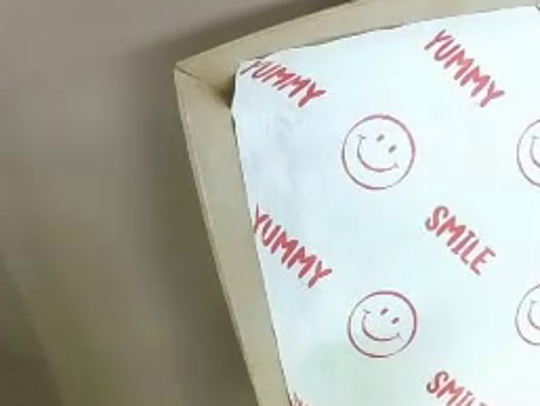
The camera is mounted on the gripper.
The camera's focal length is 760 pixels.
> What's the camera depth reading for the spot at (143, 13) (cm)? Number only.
17.1
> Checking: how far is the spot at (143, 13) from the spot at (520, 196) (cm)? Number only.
10.3
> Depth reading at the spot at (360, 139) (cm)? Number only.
18.0
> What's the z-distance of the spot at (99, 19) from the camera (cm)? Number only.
17.0
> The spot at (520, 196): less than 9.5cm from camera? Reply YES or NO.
NO
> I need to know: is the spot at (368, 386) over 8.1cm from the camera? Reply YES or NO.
YES
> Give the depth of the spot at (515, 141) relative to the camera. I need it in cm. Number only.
18.3
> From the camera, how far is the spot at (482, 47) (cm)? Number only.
17.6
